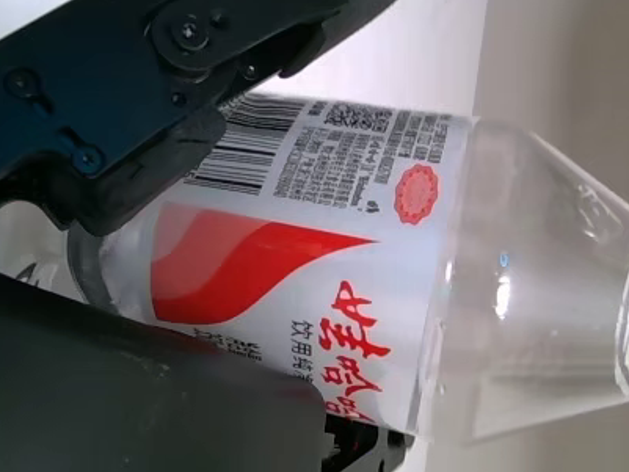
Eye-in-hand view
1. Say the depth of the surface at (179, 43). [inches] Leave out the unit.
3.1
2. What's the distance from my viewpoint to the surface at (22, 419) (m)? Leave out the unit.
0.057
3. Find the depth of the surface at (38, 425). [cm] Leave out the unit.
5.8
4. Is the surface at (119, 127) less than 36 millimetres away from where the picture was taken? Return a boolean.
false
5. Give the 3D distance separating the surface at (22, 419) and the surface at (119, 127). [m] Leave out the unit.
0.037
